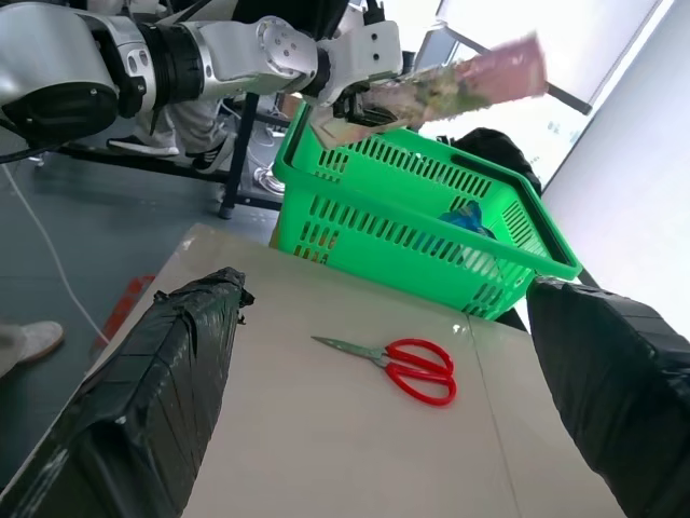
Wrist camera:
Taking depth into account, the long pink box near (465, 79) and the green basket near (431, 232) are 161 mm apart.
How much farther the green basket near (431, 232) is than the long pink box near (465, 79) from the camera: 74 mm.
Looking through the camera, pixel (211, 399) is about 81 mm away.
In camera coordinates, pixel (539, 342) has a depth of 94 mm.
